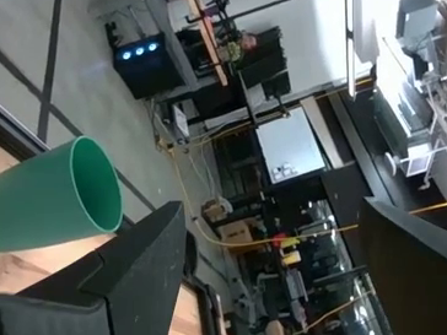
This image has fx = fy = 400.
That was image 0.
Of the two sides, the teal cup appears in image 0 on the left.
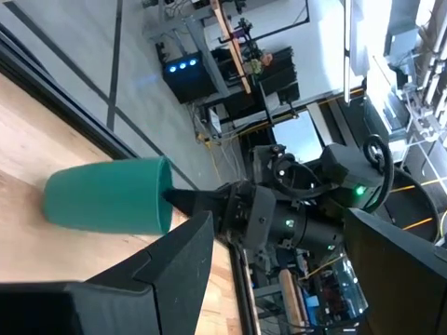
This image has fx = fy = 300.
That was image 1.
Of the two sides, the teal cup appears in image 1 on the left.
